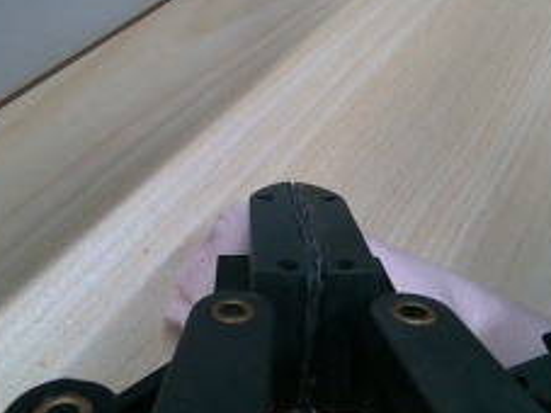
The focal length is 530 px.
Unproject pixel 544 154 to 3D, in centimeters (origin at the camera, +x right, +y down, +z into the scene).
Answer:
(9.0, -1.8, 18.1)

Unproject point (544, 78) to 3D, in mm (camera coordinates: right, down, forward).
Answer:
(103, -49, 206)

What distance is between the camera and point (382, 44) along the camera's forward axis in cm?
19.1

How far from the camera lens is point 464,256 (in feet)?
0.488

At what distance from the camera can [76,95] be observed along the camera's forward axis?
0.143 m

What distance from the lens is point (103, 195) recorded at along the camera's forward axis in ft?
0.425

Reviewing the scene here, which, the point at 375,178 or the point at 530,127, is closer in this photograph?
the point at 375,178

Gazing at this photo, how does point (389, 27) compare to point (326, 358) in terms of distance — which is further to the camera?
point (389, 27)

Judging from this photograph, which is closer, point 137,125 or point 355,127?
point 137,125

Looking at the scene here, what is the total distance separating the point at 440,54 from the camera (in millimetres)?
197

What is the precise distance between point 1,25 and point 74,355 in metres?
0.075

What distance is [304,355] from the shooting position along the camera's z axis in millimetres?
70

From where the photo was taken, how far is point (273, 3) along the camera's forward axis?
0.616ft

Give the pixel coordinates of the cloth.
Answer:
(450, 302)

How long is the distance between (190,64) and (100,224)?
0.062m

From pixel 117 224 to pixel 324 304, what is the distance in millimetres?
75

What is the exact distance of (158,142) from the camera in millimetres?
143

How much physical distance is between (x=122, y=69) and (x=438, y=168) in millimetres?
100
